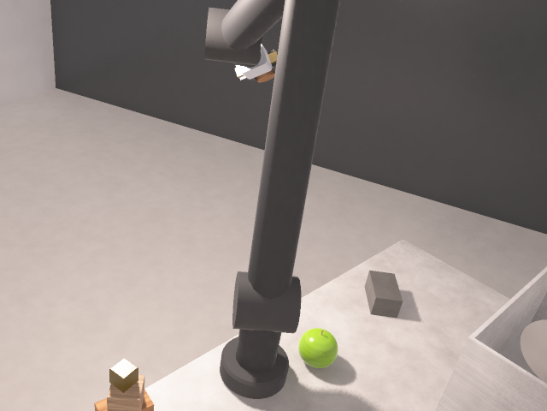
Along the camera's depth axis, how much farther is the surface at (502,309) than the block near (127,397) (millimetres)? approx. 206 millimeters
Is the distance from the camera to the surface at (303,300) greater than the distance to the surface at (269,229)? Reply YES or NO. YES
Given 1900 millimeters, is the surface at (522,303) nearer the camera than that? Reply YES or NO. YES
Based on this photo, what's the distance between the surface at (146,409) and the block near (127,397) (millimetres)? approx. 50 millimeters
Give me the depth of the surface at (251,269). [millimetres] approx. 750 millimeters
